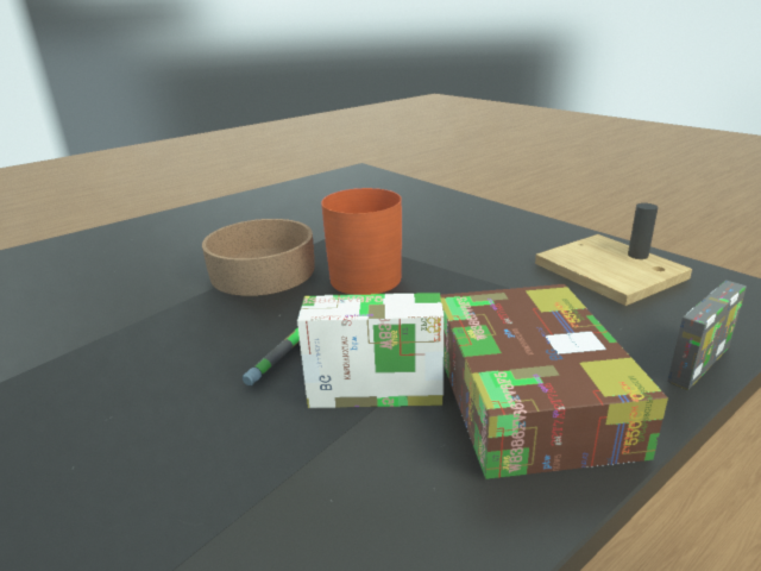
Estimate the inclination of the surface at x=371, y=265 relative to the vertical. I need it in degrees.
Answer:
2
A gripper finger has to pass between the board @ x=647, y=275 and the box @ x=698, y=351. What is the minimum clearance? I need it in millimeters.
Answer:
90
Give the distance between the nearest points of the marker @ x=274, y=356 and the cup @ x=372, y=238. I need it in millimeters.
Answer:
48
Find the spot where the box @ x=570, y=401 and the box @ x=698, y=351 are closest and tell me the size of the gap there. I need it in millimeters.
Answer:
61
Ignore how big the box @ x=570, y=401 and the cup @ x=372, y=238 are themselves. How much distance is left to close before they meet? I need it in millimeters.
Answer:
127
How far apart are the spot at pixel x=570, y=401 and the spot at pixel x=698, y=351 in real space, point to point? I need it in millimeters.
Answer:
155
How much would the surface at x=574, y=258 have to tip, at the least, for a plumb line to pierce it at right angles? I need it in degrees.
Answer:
0
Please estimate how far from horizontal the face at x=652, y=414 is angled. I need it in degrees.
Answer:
90
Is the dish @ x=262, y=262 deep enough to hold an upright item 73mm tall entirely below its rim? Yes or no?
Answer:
no
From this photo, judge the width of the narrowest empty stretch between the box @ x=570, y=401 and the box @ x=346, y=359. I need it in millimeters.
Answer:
8
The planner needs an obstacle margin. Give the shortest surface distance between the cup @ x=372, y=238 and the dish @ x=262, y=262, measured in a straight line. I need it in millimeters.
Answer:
24
